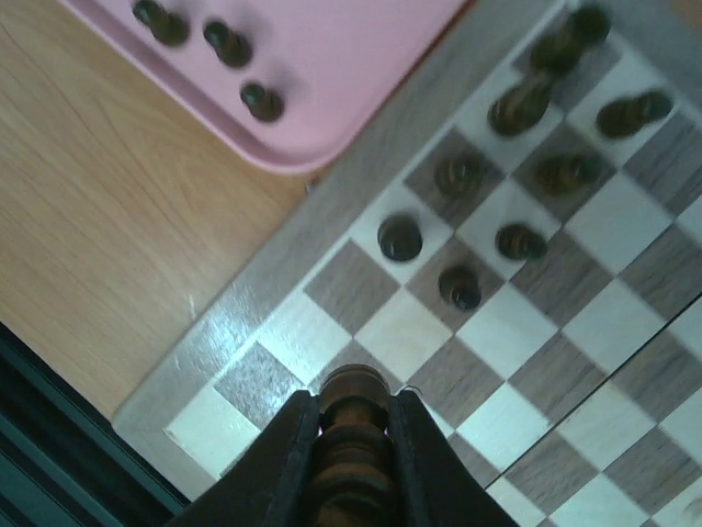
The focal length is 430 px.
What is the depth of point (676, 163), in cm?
16.5
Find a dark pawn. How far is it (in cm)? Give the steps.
Pixel: (400, 242)
Edge pixels: (379, 245), (419, 232)
Span in pixels = sqrt((419 - 379)^2 + (245 - 232)^2) = 42 px
Actual span: about 1.3 cm
Distance from the camera = focal length * actual span / span in pixels = 430 * 1.3 / 42 = 13.3 cm
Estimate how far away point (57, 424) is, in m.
0.249
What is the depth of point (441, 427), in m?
0.186
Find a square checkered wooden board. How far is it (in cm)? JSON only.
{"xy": [562, 389], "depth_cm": 17.9}
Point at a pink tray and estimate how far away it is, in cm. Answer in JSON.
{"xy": [335, 57], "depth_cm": 19.2}
